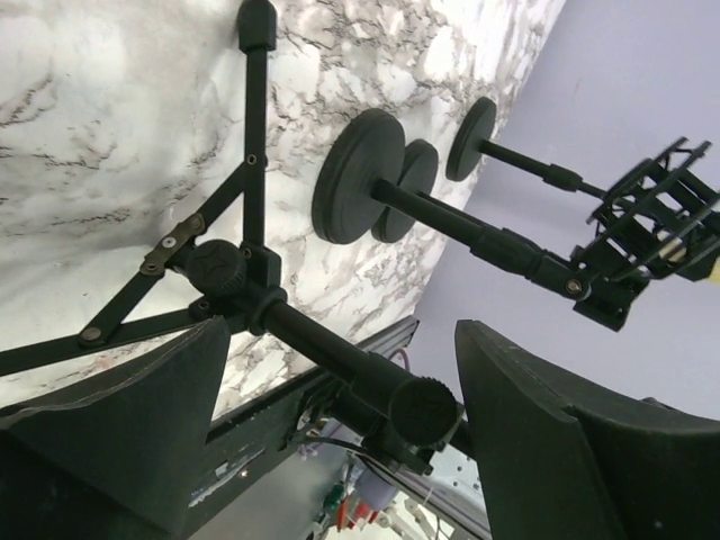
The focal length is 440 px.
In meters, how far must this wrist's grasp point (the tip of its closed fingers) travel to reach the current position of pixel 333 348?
0.020

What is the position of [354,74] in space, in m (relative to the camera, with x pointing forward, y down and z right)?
(0.281, -0.129, -0.005)

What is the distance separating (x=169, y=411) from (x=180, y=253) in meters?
0.091

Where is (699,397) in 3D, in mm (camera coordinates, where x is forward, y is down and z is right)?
(682, 191, 527)

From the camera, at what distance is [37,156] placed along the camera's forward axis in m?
0.145

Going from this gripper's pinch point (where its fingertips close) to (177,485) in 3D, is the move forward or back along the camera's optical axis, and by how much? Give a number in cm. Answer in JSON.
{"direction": "back", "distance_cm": 4.3}

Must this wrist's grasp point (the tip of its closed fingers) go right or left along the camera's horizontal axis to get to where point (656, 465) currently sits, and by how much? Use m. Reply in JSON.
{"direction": "right", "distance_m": 0.041}

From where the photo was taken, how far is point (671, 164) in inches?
9.53

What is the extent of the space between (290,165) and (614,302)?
0.275m

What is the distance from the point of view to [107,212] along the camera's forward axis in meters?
0.178

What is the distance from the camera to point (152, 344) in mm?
241

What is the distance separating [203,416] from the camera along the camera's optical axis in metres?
0.125

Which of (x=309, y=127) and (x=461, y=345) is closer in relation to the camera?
(x=461, y=345)

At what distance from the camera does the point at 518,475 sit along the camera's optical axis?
0.094 metres

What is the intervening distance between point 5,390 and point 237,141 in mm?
148

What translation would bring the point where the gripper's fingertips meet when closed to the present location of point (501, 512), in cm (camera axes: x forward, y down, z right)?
(-4.4, 3.8, 4.0)

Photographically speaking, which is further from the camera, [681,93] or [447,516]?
[447,516]

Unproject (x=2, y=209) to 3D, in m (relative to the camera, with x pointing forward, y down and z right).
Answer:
(0.144, -0.022, -0.119)

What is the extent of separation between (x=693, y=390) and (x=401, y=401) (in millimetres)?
756

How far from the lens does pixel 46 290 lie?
0.171 m

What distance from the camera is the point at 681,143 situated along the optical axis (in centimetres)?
24.5

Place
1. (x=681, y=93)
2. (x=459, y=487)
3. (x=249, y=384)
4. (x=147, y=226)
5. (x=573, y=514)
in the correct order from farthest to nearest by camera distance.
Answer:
(x=681, y=93) > (x=459, y=487) > (x=249, y=384) > (x=147, y=226) > (x=573, y=514)

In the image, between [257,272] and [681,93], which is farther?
[681,93]

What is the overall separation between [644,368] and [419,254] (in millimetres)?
422

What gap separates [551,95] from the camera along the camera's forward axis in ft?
2.380

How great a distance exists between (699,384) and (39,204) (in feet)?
2.788

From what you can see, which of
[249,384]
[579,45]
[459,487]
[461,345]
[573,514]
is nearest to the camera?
[573,514]
